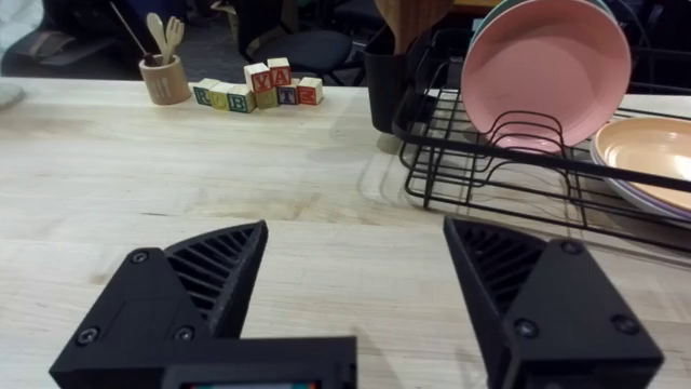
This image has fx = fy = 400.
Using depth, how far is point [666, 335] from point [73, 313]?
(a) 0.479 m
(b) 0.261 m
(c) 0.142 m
a
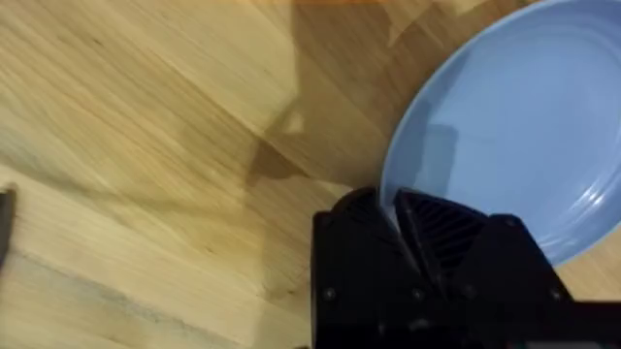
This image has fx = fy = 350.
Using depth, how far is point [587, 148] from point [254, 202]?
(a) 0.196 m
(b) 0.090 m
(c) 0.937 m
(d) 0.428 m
a
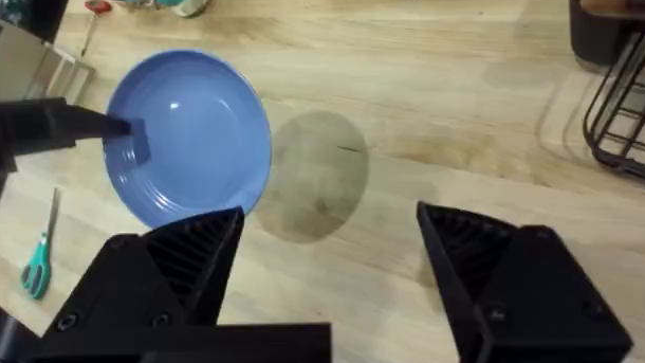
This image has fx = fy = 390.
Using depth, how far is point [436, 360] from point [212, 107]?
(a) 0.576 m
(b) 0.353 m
b
